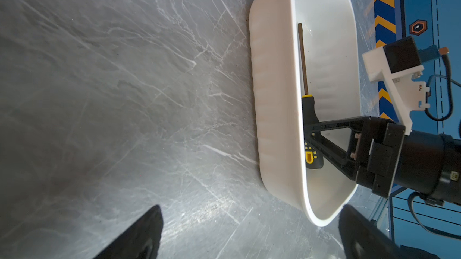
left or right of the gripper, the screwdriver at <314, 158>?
Right.

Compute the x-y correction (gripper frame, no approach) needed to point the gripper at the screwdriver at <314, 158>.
It's 8.8 cm to the right and 8.4 cm down.

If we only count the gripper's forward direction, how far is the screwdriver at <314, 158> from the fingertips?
Looks like 14.2 cm.

